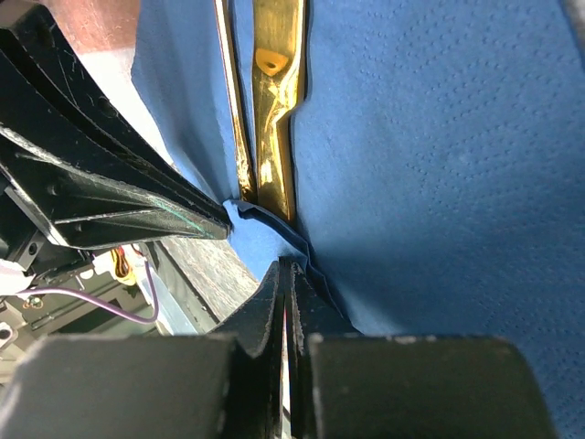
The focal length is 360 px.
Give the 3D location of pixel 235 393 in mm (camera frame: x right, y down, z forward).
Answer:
(-6, 18, 37)

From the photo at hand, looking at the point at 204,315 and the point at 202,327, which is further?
the point at 202,327

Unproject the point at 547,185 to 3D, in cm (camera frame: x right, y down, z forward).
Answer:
(4.5, -0.6, 6.3)

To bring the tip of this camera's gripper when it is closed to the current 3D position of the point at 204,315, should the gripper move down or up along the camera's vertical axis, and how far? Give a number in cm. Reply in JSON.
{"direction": "down", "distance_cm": 8.7}

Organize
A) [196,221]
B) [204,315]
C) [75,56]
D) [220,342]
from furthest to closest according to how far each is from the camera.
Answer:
[204,315], [196,221], [75,56], [220,342]

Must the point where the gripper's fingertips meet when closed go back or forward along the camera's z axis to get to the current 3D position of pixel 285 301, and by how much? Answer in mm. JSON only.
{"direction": "back", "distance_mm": 49}

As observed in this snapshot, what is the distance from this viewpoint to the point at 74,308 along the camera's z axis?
4041mm

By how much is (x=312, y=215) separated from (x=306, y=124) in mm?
34

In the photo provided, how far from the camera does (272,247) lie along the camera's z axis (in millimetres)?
152

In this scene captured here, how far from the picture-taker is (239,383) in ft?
0.13

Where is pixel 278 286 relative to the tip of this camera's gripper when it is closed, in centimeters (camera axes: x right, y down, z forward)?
(-0.2, 0.0, -3.5)

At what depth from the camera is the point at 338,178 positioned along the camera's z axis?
0.11 m

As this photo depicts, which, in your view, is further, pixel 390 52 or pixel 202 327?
pixel 202 327

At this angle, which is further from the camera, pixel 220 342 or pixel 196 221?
pixel 196 221

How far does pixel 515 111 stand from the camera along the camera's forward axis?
61mm

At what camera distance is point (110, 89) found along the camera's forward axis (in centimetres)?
28.1

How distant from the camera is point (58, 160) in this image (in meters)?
0.13

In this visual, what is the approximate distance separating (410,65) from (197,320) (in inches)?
16.70

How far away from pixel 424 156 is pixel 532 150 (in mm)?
22

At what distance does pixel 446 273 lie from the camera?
9.1 centimetres

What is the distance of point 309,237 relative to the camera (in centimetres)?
13.6

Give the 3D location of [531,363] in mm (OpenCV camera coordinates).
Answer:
(56, 33, 82)

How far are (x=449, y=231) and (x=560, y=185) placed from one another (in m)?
0.03

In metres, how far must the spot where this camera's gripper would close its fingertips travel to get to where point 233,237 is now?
0.05

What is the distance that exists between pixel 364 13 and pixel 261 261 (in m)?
0.12

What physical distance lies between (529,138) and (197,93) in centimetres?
13.2

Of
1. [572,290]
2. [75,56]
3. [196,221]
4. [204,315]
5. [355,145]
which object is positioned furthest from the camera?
[204,315]
